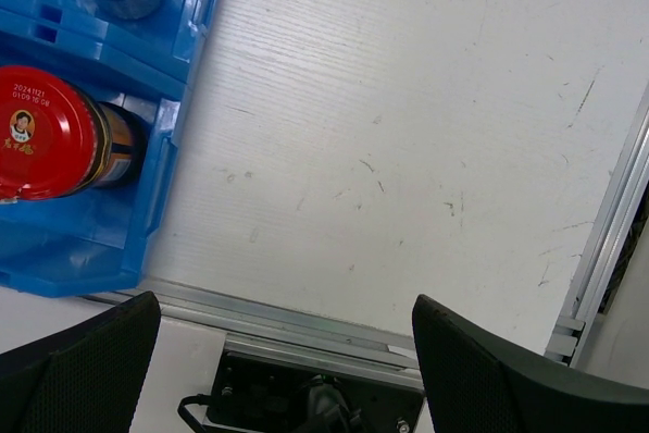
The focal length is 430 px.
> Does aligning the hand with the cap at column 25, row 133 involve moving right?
No.
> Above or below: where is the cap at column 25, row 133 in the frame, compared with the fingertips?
Above.
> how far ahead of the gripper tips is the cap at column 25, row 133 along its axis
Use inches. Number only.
3.8
